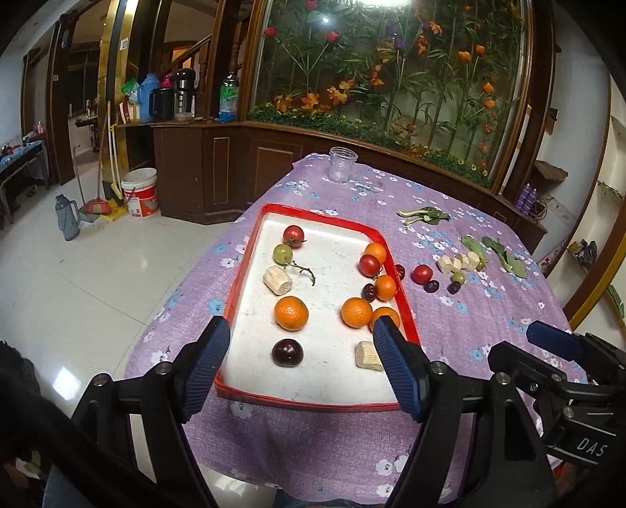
Query: please estimate depth for the spot at (372, 254)
(Unit: cm) Roughly is fine. Tell me briefly.
Result: 35 centimetres from the camera.
Query: How far does the spot at (194, 229) sit from the spot at (237, 135) in cm? Roughly is fine. Tell me briefly.
Result: approx 73 centimetres
Query: Tell me whether the spot at (385, 391) is closer to the camera than the spot at (218, 423). Answer yes or no.
Result: no
Query: what is distance between the spot at (218, 423) and the spot at (449, 226)
(Unit: cm) Roughly is fine. Tell me briefly.
Result: roughly 66 centimetres
Query: How far does the camera sit from the spot at (194, 229) in cm? Roughly is fine. Tell me briefly.
Result: About 161 centimetres from the camera.
Query: The spot at (449, 226) — depth in cm? Roughly is fine. Tell me briefly.
Result: 56 centimetres, roughly.
Query: Compute the depth of the spot at (237, 135) in camera coordinates. (Unit: cm) Roughly is fine. Tell me briefly.
Result: Depth: 138 centimetres.
Query: Could you work out the distance between the spot at (490, 222) and the spot at (385, 391) in cm? Roughly is fine. Tell me briefly.
Result: Just about 82 centimetres.
